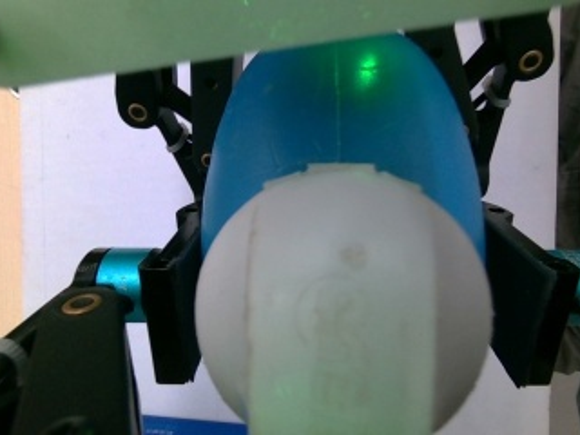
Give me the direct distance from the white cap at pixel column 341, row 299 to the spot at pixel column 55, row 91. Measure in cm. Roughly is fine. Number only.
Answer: 44
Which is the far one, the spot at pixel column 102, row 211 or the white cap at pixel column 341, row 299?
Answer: spot at pixel column 102, row 211
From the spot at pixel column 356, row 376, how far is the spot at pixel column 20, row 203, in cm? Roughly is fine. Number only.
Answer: 46
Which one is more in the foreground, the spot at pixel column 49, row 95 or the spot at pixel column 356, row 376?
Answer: spot at pixel column 356, row 376
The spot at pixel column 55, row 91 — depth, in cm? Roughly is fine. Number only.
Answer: 40
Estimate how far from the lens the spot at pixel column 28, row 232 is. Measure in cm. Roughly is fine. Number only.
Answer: 40
